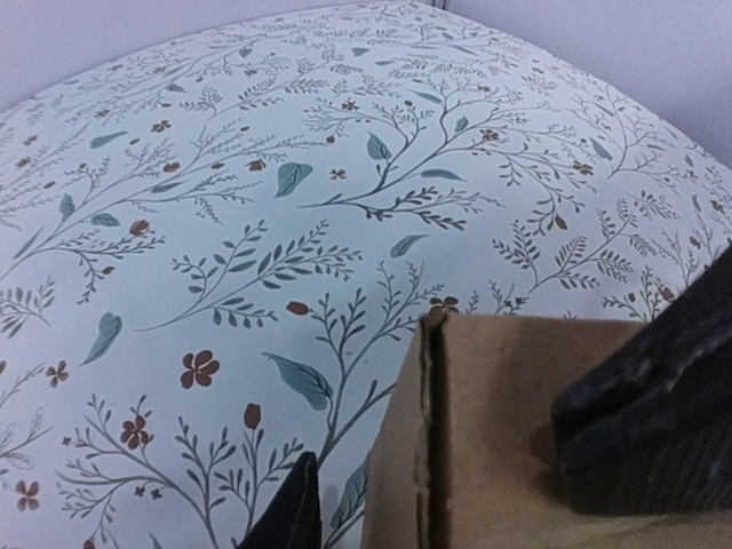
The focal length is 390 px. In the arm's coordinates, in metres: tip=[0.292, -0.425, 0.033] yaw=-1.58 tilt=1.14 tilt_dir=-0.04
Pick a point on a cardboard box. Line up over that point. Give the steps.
Cardboard box: at (463, 477)
Where the gripper would land: (363, 470)
Error right in the picture ≈ 0.006 m
Error up in the picture ≈ -0.012 m
Picture right, in the arm's axes = (cos(yaw), sin(yaw)) = (cos(-1.58), sin(-1.58)) = (-0.009, -1.000)
Picture up, in the arm's axes = (-sin(yaw), cos(yaw)) = (1.000, -0.009)
Move = error right × picture right + error up × picture up = 0.006 × (-0.009, -1.000) + (-0.012) × (1.000, -0.009) = (-0.012, -0.006) m
New position = tip + move = (0.292, -0.425) + (-0.012, -0.006) = (0.280, -0.431) m
Length of the move = √((-0.012)² + (-0.006)²) = 0.013 m
Already lined up (within 0.02 m)? 0.013 < 0.02, so yes
